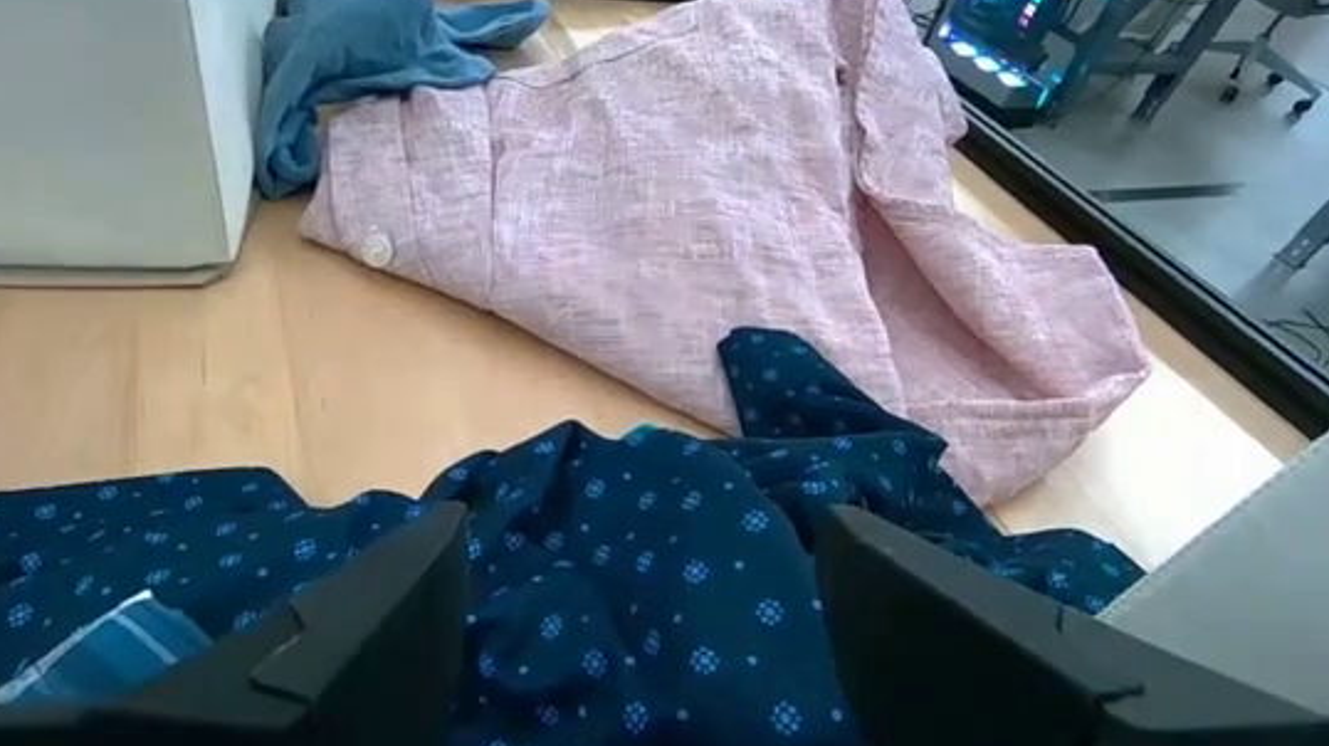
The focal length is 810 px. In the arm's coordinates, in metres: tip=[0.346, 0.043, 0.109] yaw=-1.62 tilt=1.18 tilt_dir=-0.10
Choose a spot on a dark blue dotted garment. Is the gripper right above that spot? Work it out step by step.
Dark blue dotted garment: pixel (658, 732)
Spot straight below the gripper: (582, 733)
Offset right in the image ≈ 0.013 m
Offset up in the image ≈ -0.001 m
Image right, in the arm's axes = (cos(yaw), sin(yaw)) = (cos(-1.62), sin(-1.62)) = (-0.049, -0.999)
Image up, in the arm's axes = (-sin(yaw), cos(yaw)) = (0.999, -0.049)
Move = offset right × image right + offset up × image up = 0.013 × (-0.049, -0.999) + (-0.001) × (0.999, -0.049) = (-0.002, -0.013) m
New position = tip + move = (0.346, 0.043) + (-0.002, -0.013) = (0.344, 0.030) m
Distance to move = √((-0.002)² + (-0.013)²) = 0.013 m
Lined up (within 0.02 m)? 0.013 < 0.02, so yes
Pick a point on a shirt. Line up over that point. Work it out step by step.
Shirt: pixel (680, 186)
Spot straight below the gripper: (582, 733)
Offset right in the image ≈ 0.045 m
Offset up in the image ≈ 0.233 m
Image right, in the arm's axes = (cos(yaw), sin(yaw)) = (cos(-1.62), sin(-1.62)) = (-0.049, -0.999)
Image up, in the arm's axes = (-sin(yaw), cos(yaw)) = (0.999, -0.049)
Move = offset right × image right + offset up × image up = 0.045 × (-0.049, -0.999) + 0.233 × (0.999, -0.049) = (0.231, -0.056) m
New position = tip + move = (0.346, 0.043) + (0.231, -0.056) = (0.577, -0.013) m
Distance to move = √(0.231² + (-0.056)²) = 0.238 m
Already lined up (within 0.02 m)? 0.238 ≥ 0.02, so no
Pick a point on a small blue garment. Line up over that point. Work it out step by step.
Small blue garment: pixel (361, 40)
Spot straight below the gripper: (582, 733)
Offset right in the image ≈ -0.101 m
Offset up in the image ≈ 0.328 m
Image right, in the arm's axes = (cos(yaw), sin(yaw)) = (cos(-1.62), sin(-1.62)) = (-0.049, -0.999)
Image up, in the arm's axes = (-sin(yaw), cos(yaw)) = (0.999, -0.049)
Move = offset right × image right + offset up × image up = -0.101 × (-0.049, -0.999) + 0.328 × (0.999, -0.049) = (0.333, 0.085) m
New position = tip + move = (0.346, 0.043) + (0.333, 0.085) = (0.679, 0.128) m
Distance to move = √(0.333² + 0.085²) = 0.344 m
Already lined up (within 0.02 m)? 0.344 ≥ 0.02, so no
